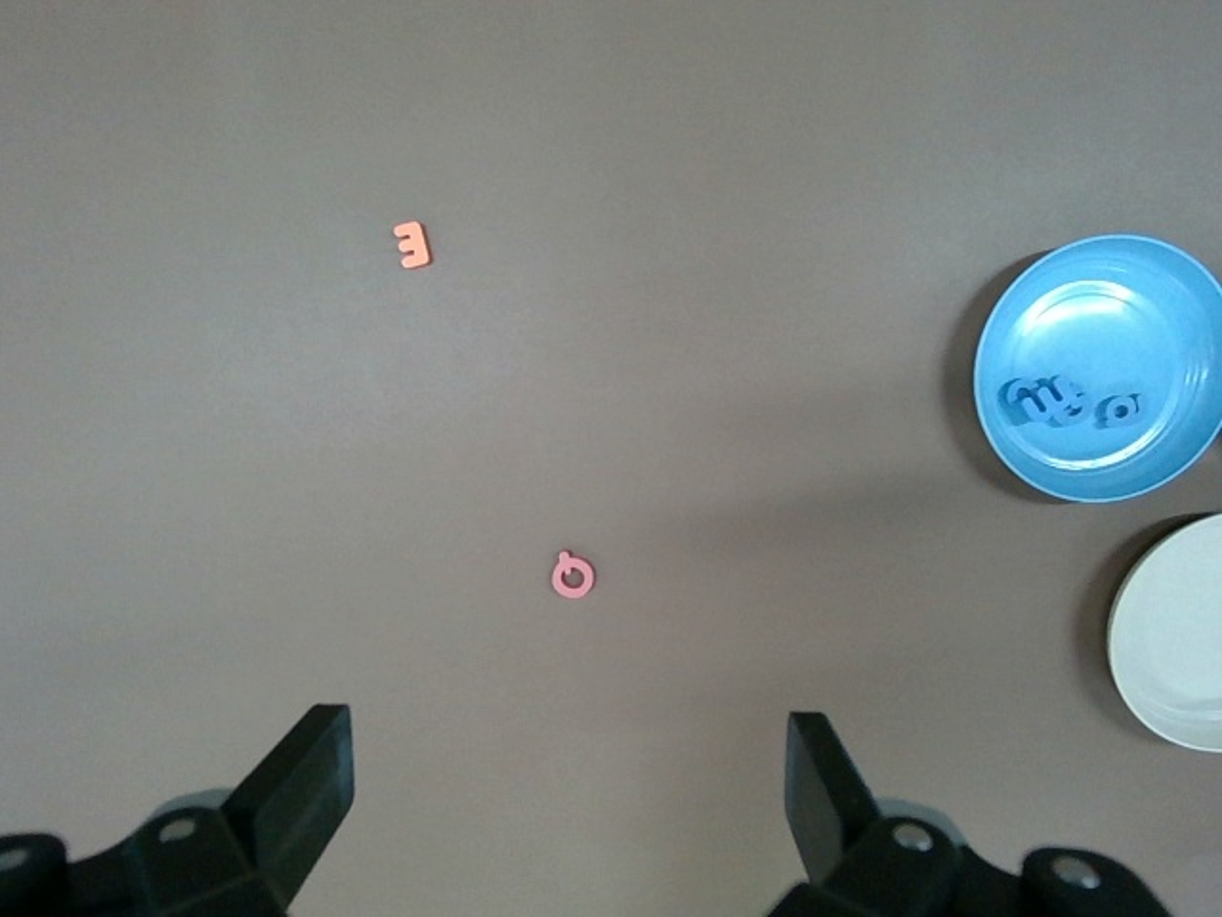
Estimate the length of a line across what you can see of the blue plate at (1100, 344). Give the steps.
Actual size ≈ 19.7 cm
Edges: (1097, 237), (1097, 501)
Size in pixels = 501 - 237 = 264 px
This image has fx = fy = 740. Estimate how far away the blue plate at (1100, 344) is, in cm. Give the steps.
Depth = focal length · actual size / size in pixels = 740 · 19.7 / 264 = 55.2 cm
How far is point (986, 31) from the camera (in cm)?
53.5
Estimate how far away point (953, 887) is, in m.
0.097
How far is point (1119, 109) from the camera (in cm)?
54.3
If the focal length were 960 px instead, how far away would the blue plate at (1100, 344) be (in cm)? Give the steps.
Depth = focal length · actual size / size in pixels = 960 · 19.7 / 264 = 71.6 cm
